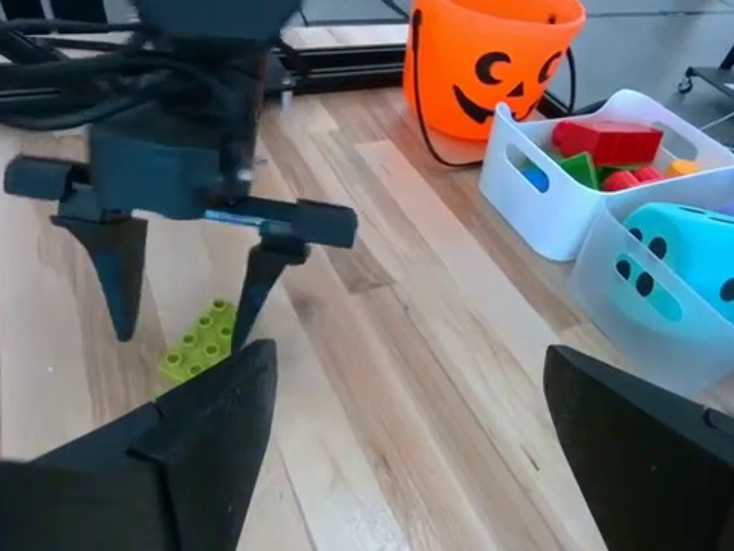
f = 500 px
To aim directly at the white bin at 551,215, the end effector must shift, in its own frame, down.
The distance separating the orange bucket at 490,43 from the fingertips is 423 millimetres.
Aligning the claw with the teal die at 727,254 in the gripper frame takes 221 millimetres right and 43 millimetres down.
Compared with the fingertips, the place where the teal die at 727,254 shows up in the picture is higher.
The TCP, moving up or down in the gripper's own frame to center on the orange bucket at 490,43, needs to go 95 millimetres up.
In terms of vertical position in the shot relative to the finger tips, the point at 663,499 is further down.
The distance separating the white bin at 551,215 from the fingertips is 334 millimetres.
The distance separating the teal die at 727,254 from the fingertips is 306 millimetres.
